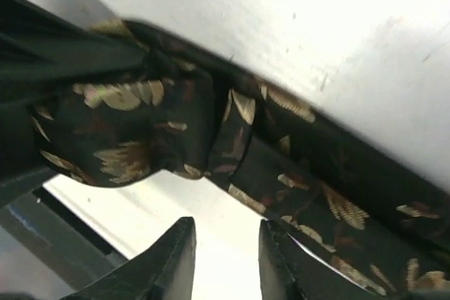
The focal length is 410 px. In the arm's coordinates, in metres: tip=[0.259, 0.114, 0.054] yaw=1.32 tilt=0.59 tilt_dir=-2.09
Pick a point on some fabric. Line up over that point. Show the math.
Fabric: pixel (185, 117)
Spot straight below the gripper: (270, 176)
Gap right in the picture ≈ -0.030 m
Gap up in the picture ≈ 0.027 m
Picture right, in the arm's axes = (cos(yaw), sin(yaw)) = (cos(1.32), sin(1.32)) = (0.248, 0.969)
Picture up, in the arm's axes = (-sin(yaw), cos(yaw)) = (-0.969, 0.248)
Move = gap right * picture right + gap up * picture up = -0.030 * (0.248, 0.969) + 0.027 * (-0.969, 0.248) = (-0.034, -0.022) m
Target = tip + move = (0.259, 0.114) + (-0.034, -0.022) = (0.225, 0.092) m
Distance to move = sqrt((-0.034)^2 + (-0.022)^2) = 0.040 m
Lined up already (within 0.02 m)? 0.040 >= 0.02, so no
